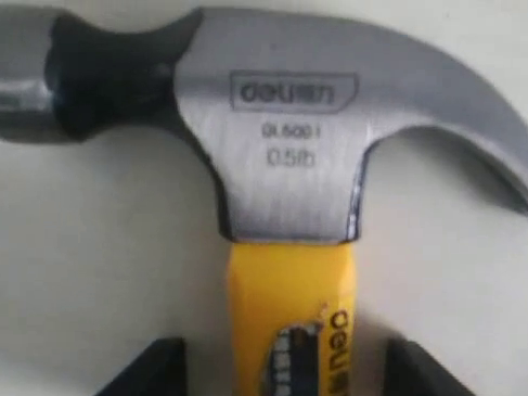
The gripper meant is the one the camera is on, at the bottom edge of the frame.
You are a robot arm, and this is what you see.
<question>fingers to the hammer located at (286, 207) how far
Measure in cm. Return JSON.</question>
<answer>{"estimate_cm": 4.9}</answer>
